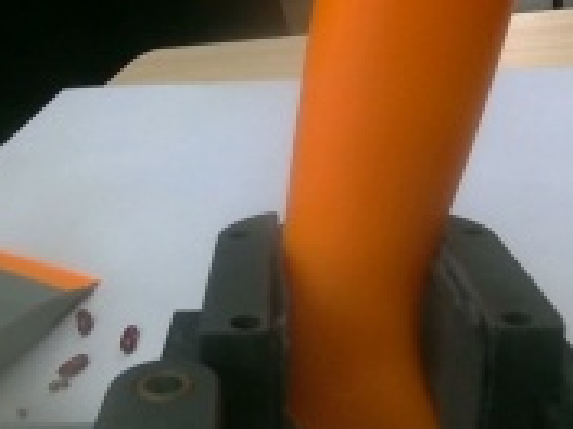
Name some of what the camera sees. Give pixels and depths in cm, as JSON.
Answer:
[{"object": "handle", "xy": [379, 167], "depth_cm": 7.7}]

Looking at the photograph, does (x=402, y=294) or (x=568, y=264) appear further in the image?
(x=568, y=264)

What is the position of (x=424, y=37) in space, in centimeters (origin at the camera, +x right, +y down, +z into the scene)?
(1.4, -1.9, 7.4)

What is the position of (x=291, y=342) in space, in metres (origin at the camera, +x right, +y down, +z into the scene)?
(0.001, 0.016, 0.090)

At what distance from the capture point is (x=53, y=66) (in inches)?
51.20

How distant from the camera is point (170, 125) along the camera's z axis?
51.9 centimetres

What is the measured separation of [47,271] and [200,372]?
374 mm

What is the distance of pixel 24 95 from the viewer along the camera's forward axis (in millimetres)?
1251

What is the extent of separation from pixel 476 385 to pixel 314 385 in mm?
22

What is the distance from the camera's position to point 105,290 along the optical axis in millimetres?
388

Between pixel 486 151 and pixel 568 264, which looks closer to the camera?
pixel 568 264

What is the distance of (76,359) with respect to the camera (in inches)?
13.59

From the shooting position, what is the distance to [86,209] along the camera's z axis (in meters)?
0.469

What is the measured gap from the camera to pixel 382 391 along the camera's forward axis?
86 mm

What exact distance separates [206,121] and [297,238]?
0.420 meters

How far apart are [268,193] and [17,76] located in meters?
0.988

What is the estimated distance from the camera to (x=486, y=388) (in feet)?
0.240

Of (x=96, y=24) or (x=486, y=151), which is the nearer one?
(x=486, y=151)
